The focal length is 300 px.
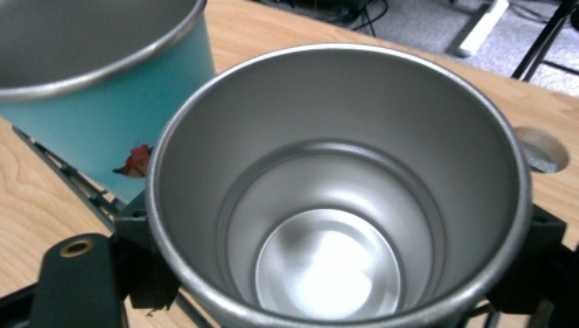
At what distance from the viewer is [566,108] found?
0.266 m

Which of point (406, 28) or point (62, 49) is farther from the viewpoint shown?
point (406, 28)

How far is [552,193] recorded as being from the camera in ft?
0.710

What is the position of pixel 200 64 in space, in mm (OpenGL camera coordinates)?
(-32, 36, -108)

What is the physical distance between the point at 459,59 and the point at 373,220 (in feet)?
4.692

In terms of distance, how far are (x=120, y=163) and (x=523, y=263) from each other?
124 millimetres

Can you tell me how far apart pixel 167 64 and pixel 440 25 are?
168.4 centimetres

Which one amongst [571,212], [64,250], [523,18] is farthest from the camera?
[523,18]

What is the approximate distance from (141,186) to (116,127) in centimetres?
3.7

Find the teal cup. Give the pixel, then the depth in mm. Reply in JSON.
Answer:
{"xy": [88, 103], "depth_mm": 82}

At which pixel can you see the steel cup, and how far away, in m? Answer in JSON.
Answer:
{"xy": [342, 185], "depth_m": 0.114}

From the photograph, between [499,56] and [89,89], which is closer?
[89,89]

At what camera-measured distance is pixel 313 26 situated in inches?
14.89

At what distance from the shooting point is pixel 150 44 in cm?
8.3

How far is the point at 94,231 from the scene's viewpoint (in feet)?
0.744

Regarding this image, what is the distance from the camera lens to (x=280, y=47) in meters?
0.355

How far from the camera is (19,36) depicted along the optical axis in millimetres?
113

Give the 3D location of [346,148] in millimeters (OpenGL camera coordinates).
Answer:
(20, 5, -105)

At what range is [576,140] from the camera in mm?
243
